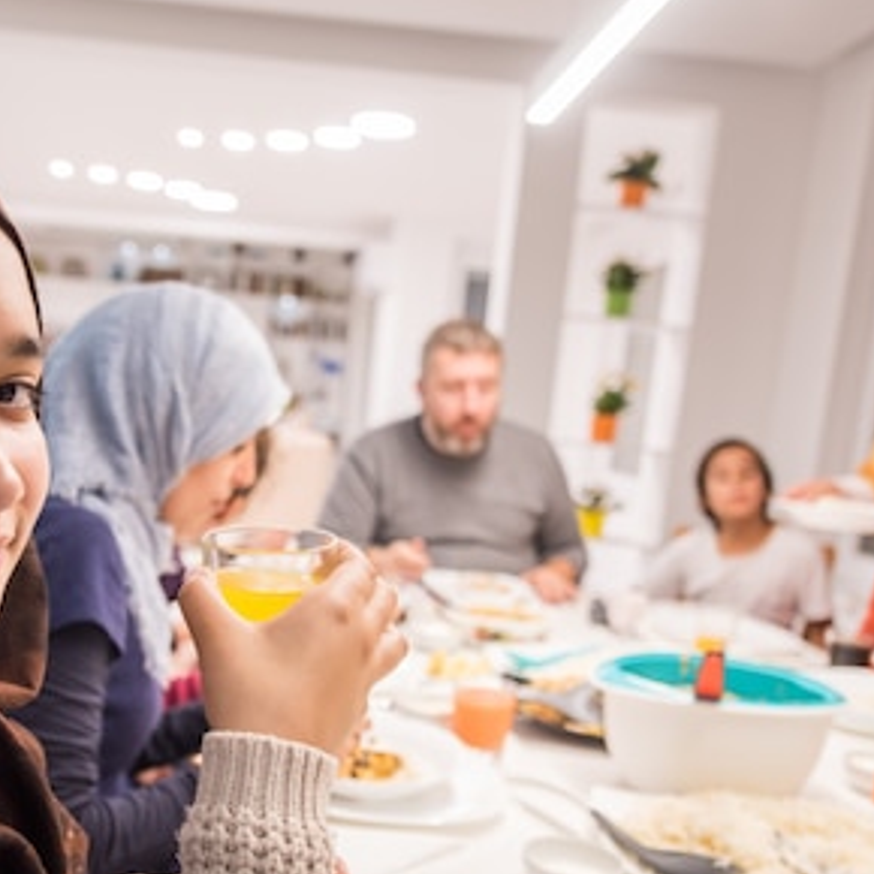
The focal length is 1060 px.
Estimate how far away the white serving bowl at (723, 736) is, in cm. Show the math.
Endpoints: (601, 697), (843, 704)
Real size ≈ 34.3 cm
Apparent size = sqrt((843 - 601)^2 + (704 - 697)^2) = 242 px
Distance = focal length * real size / apparent size = 1060 * 34.3 / 242 = 150.2 cm
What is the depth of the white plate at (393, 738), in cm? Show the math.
Endpoints: (336, 777), (452, 777)
Real size ≈ 17.9 cm
Apparent size = 452 - 336 = 116 px
Distance = focal length * real size / apparent size = 1060 * 17.9 / 116 = 163.6 cm
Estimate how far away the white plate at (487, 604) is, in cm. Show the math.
Endpoints: (432, 599), (551, 609)
Real size ≈ 32.5 cm
Apparent size = sqrt((551 - 432)^2 + (609 - 599)^2) = 119 px
Distance = focal length * real size / apparent size = 1060 * 32.5 / 119 = 289.5 cm
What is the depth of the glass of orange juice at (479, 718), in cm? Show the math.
Endpoints: (484, 683), (484, 752)
Real size ≈ 11.2 cm
Apparent size = 752 - 683 = 69 px
Distance = focal length * real size / apparent size = 1060 * 11.2 / 69 = 172.1 cm
